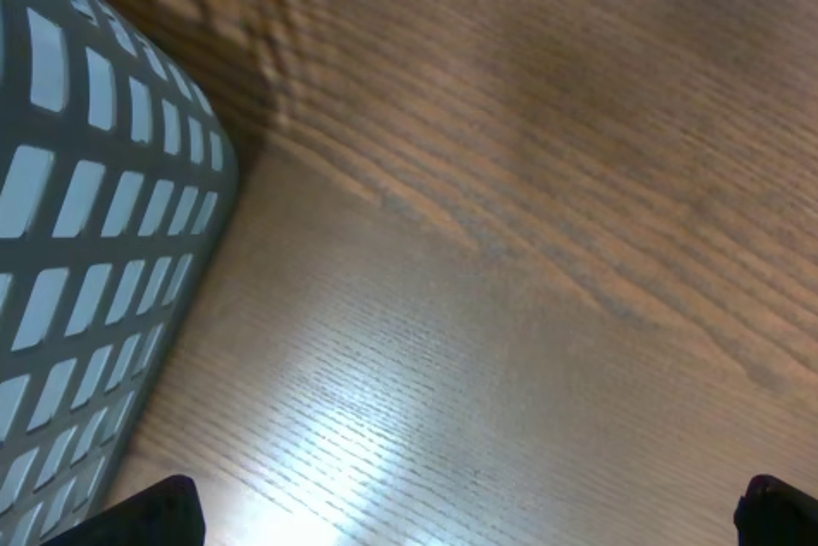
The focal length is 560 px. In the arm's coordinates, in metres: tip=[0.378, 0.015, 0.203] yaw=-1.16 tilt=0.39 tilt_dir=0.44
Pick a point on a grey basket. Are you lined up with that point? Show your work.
Grey basket: at (74, 166)
Spot straight below the gripper: (466, 346)
Error right in the image ≈ -0.109 m
Error up in the image ≈ 0.068 m
Image right, in the arm's axes = (cos(yaw), sin(yaw)) = (cos(-1.16), sin(-1.16)) = (0.399, -0.917)
Image up, in the arm's axes = (-sin(yaw), cos(yaw)) = (0.917, 0.399)
Move = error right · image right + error up · image up = -0.109 · (0.399, -0.917) + 0.068 · (0.917, 0.399) = (0.019, 0.127) m
Goal = tip + move = (0.378, 0.015) + (0.019, 0.127) = (0.397, 0.142) m
Distance to move = √(0.019² + 0.127²) = 0.128 m
Lined up (within 0.02 m)? 0.128 ≥ 0.02, so no
